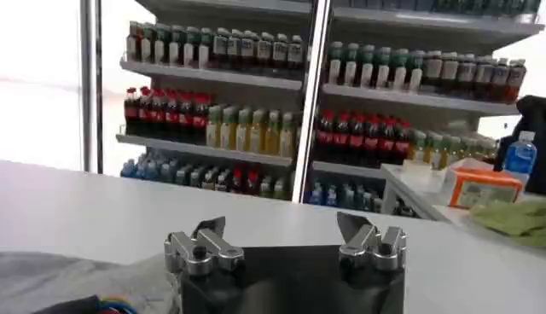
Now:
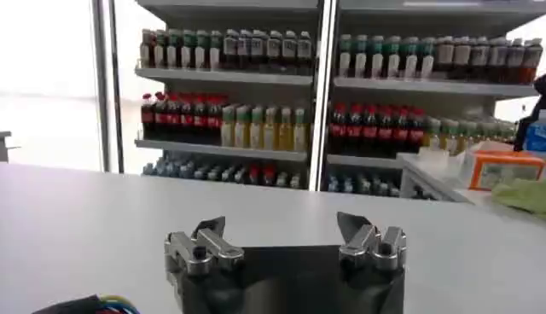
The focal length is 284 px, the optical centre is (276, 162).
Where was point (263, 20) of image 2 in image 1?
[254, 20]
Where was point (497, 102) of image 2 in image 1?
[481, 119]
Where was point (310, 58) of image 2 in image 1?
[300, 63]
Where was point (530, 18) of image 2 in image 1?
[516, 38]
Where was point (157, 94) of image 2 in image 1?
[142, 88]
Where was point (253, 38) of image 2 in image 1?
[244, 39]
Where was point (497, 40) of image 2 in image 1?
[484, 58]
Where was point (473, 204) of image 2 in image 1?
[452, 223]
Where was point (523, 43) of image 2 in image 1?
[508, 63]
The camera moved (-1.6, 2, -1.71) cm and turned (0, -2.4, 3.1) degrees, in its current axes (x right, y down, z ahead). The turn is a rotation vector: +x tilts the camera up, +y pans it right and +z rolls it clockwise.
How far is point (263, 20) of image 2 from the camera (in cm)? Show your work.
In image 1: (254, 20)
Lens distortion: small
Without the rotation = (254, 20) rotated by (0, 2.4, -3.1) degrees = (258, 21)
Shift in x = 258 − 263 = -5 px, too small to triangulate
Depth ≈ 152.3 cm
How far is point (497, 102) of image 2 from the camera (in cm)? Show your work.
In image 1: (481, 119)
Lens distortion: small
Without the rotation = (481, 119) rotated by (0, 2.4, -3.1) degrees = (497, 106)
Shift in y = 106 − 102 = 4 px, too small to triangulate
Depth ≈ 150.5 cm
